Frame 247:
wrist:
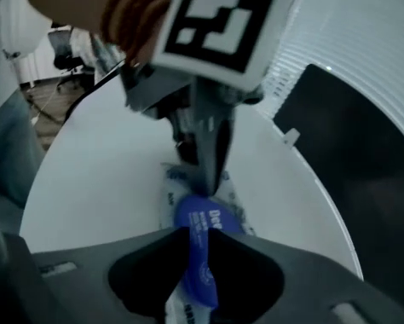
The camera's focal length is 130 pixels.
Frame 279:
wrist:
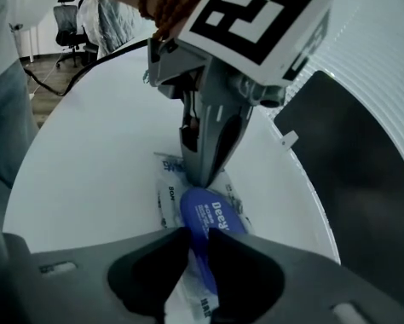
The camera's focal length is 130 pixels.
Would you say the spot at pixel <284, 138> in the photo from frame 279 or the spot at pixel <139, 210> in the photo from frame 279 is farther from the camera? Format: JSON {"result": "spot at pixel <284, 138> in the photo from frame 279"}
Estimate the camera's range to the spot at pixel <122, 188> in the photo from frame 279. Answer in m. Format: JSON {"result_m": 0.138}
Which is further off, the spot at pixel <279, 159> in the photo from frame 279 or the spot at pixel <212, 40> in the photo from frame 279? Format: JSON {"result": "spot at pixel <279, 159> in the photo from frame 279"}
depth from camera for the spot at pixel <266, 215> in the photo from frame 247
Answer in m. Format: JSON {"result_m": 0.191}
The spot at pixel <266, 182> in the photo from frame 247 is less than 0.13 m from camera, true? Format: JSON {"result": false}
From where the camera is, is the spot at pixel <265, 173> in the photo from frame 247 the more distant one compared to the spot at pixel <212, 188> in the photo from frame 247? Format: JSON {"result": true}
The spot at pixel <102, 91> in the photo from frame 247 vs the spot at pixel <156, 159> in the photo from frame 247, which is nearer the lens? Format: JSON {"result": "spot at pixel <156, 159> in the photo from frame 247"}
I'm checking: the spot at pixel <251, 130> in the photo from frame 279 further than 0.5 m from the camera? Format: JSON {"result": false}
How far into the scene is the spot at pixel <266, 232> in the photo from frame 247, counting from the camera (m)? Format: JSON {"result_m": 0.171}
